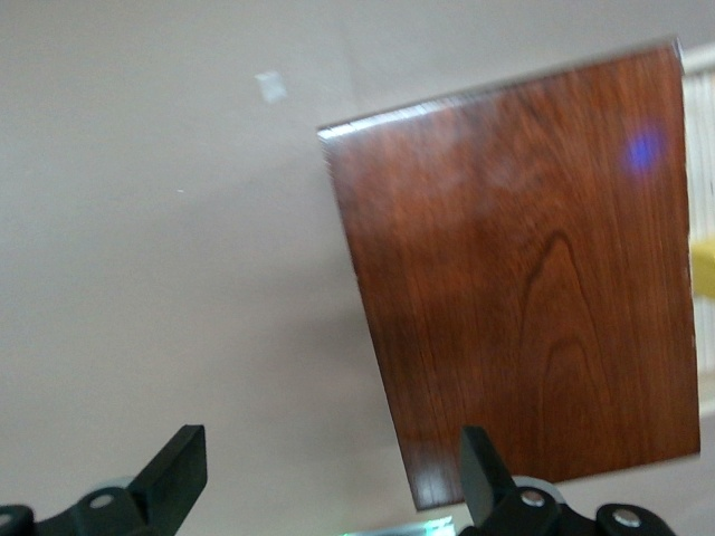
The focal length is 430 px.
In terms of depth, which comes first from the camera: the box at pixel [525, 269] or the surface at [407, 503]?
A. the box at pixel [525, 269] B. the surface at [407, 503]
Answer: A
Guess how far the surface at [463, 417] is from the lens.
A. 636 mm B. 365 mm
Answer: B
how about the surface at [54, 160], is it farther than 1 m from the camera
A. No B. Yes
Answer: A
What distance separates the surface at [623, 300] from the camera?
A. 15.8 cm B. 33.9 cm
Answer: B
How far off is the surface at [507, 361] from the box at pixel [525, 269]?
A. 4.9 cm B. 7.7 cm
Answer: B
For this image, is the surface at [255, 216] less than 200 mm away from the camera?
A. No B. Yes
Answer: A
